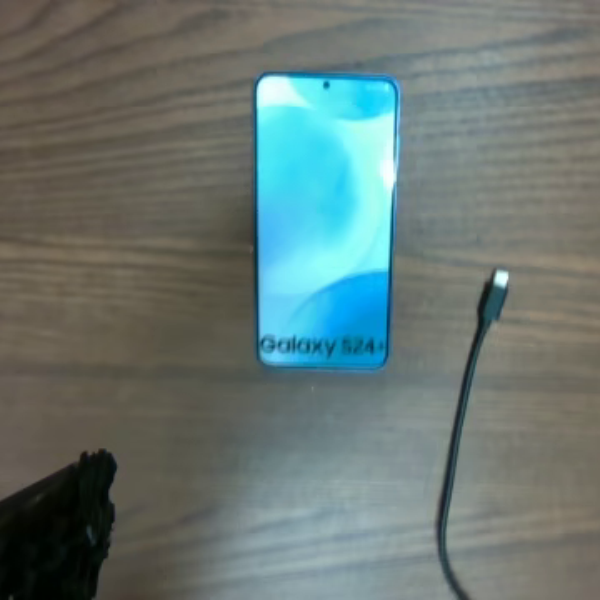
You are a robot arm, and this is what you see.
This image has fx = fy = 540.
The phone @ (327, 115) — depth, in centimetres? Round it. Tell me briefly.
The phone @ (327, 115) has a depth from the camera of 28 centimetres.

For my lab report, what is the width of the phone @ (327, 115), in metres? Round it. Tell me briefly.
From the image, the width of the phone @ (327, 115) is estimated at 0.07 metres.

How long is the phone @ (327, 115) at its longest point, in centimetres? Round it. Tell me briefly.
The longest measurement of the phone @ (327, 115) is around 16 centimetres.

